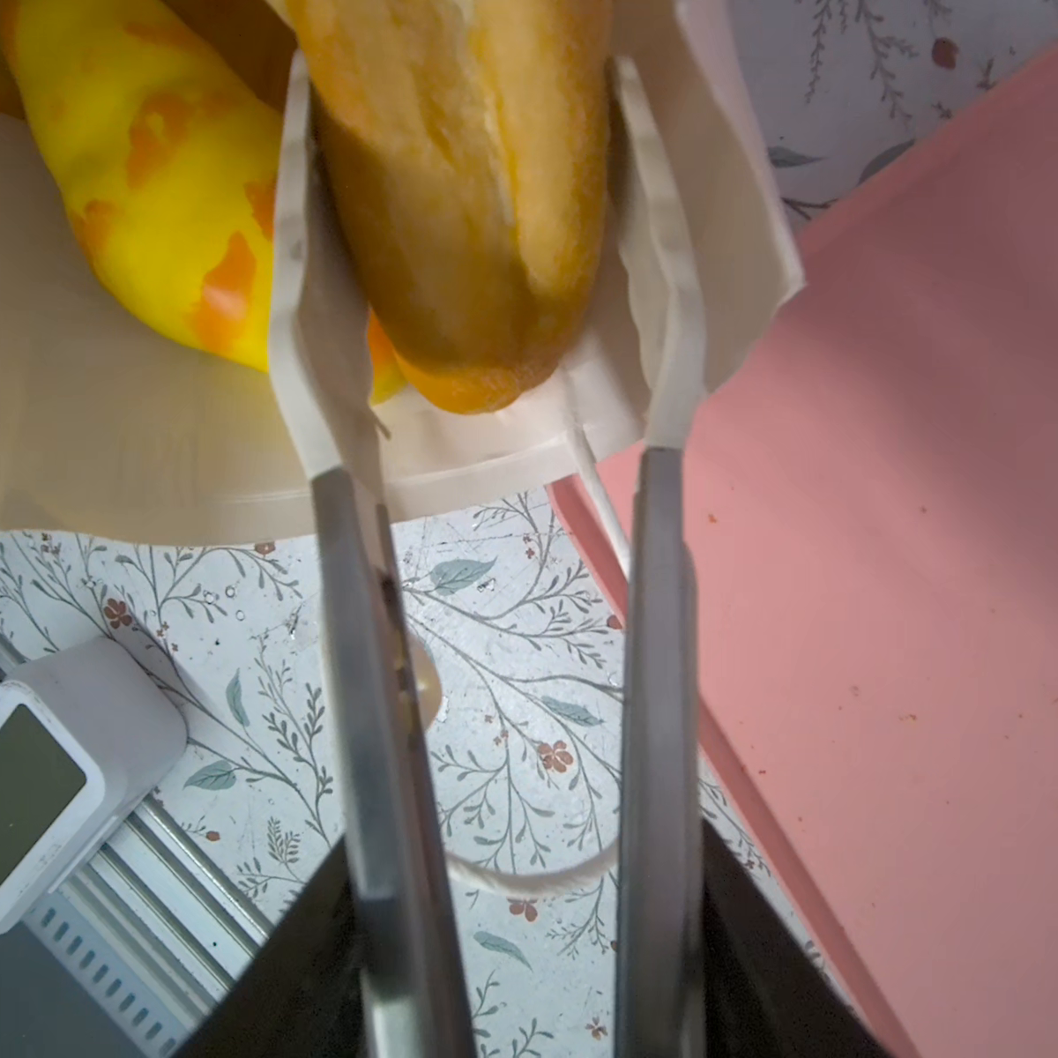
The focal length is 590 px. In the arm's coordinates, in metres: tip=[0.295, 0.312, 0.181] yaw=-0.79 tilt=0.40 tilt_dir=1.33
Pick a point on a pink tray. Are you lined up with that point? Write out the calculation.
Pink tray: pixel (1033, 487)
Spot straight below the gripper: (525, 852)
Error right in the picture: about 0.151 m
Error up in the picture: about 0.045 m
Picture right, in the arm's axes = (cos(yaw), sin(yaw)) = (cos(-0.79), sin(-0.79)) = (0.704, -0.710)
Picture up, in the arm's axes = (-sin(yaw), cos(yaw)) = (0.710, 0.704)
Move = error right * picture right + error up * picture up = 0.151 * (0.704, -0.710) + 0.045 * (0.710, 0.704) = (0.138, -0.076) m
Goal = tip + move = (0.295, 0.312) + (0.138, -0.076) = (0.433, 0.236) m
Length of the move = sqrt(0.138^2 + (-0.076)^2) = 0.158 m
Lined up (within 0.02 m)? 0.158 >= 0.02, so no
